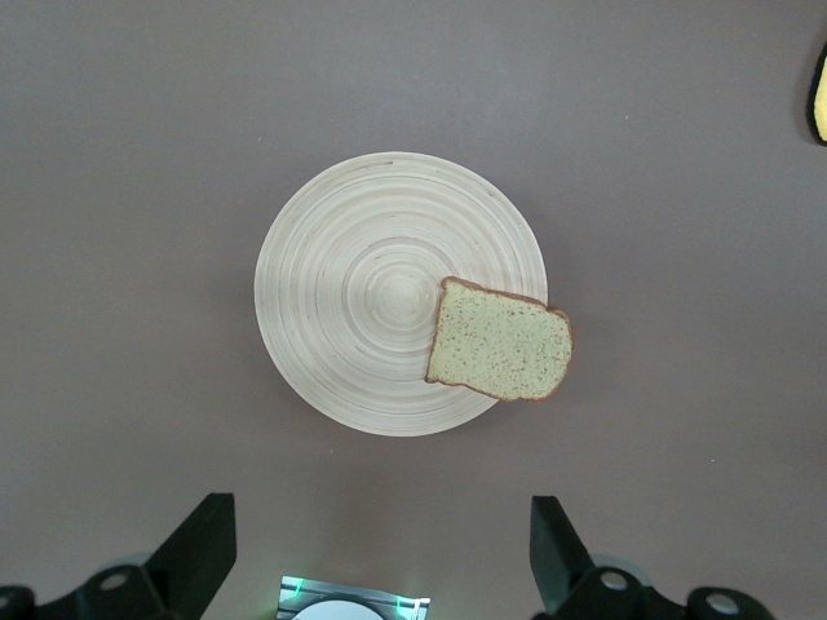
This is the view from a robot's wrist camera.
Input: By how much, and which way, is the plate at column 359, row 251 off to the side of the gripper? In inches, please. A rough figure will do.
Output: left 2
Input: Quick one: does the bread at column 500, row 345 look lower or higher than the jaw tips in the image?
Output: higher
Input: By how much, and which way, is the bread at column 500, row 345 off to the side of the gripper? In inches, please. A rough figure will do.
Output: right 4
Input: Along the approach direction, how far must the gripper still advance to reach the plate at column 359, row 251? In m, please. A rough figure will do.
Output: 0.38
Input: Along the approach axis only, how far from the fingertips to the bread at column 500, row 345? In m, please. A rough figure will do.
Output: 0.35
